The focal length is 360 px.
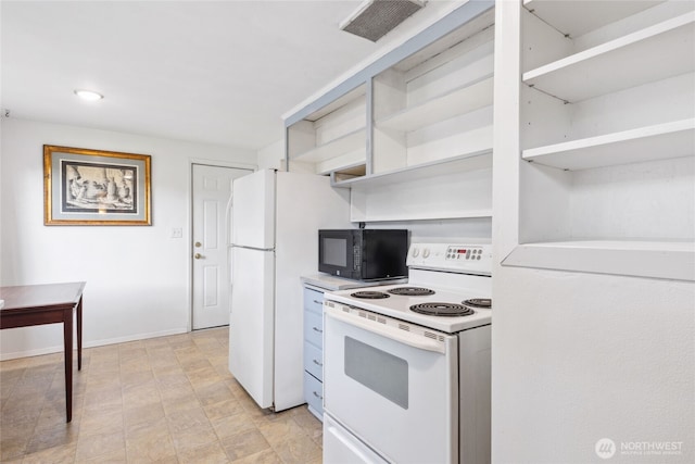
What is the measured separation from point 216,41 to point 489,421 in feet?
7.28

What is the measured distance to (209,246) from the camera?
4.30 metres

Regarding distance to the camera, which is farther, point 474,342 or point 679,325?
point 474,342

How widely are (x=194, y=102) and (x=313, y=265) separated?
65.1 inches

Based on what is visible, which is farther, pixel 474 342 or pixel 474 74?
pixel 474 74

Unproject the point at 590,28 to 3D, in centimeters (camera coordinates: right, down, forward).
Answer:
(79, -66, 117)

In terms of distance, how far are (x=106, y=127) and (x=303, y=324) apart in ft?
9.63

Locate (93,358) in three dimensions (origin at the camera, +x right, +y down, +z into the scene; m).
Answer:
(-2.40, 1.19, 3.39)

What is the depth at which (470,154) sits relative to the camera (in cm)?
161

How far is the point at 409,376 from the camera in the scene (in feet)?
4.25

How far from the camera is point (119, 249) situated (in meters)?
3.80

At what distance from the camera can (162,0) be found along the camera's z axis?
1.61m

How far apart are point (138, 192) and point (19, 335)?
1695 millimetres

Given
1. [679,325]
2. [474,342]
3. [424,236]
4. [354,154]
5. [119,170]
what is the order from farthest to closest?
[119,170] > [354,154] > [424,236] > [474,342] > [679,325]

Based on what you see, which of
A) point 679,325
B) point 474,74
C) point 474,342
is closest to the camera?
point 679,325

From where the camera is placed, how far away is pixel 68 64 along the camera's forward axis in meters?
2.23

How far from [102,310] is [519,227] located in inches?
163

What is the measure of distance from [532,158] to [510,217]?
0.18 m

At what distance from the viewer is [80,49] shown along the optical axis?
2.04m

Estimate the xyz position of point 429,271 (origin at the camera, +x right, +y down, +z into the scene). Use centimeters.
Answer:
(46, 22, 203)

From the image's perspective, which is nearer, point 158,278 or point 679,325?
point 679,325

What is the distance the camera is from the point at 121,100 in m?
2.86

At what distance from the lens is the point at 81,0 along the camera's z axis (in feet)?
5.31
